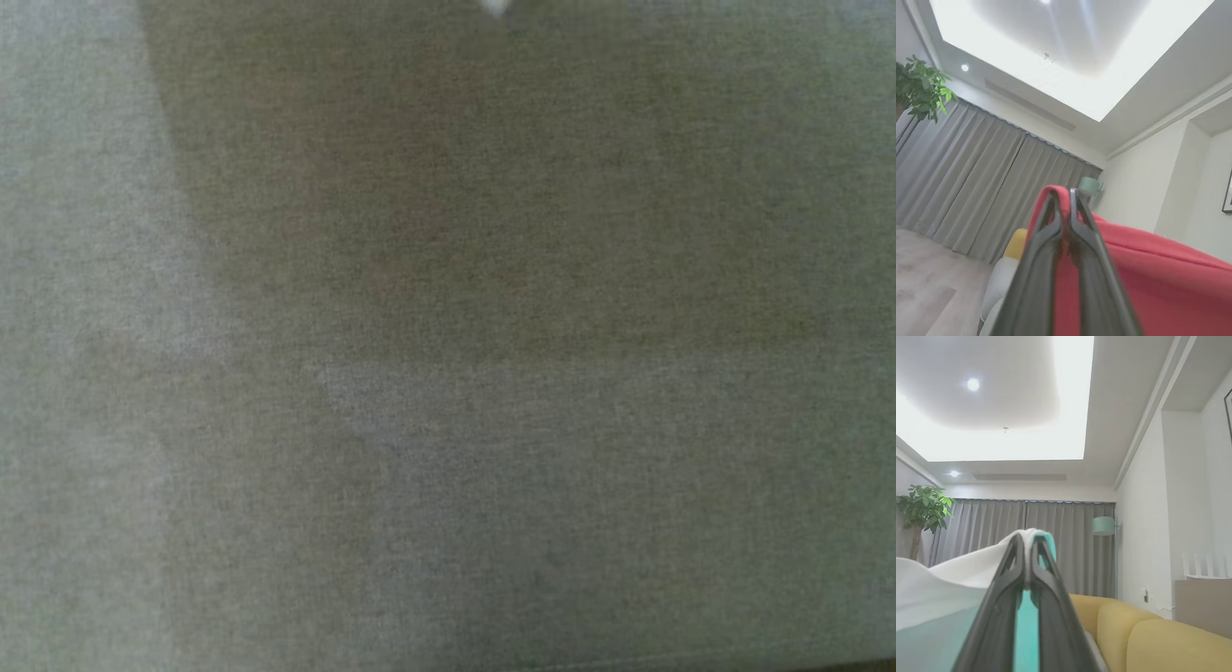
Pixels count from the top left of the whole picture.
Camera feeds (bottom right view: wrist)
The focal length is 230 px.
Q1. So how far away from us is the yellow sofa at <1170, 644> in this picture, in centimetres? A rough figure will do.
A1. around 82cm

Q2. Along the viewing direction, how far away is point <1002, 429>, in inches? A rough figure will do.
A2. around 108in

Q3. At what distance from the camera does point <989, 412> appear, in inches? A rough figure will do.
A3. around 98in

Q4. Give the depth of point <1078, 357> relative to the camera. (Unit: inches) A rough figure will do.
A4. around 74in

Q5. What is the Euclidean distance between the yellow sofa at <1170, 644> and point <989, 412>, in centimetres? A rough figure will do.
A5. around 253cm

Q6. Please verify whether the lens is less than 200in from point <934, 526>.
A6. yes

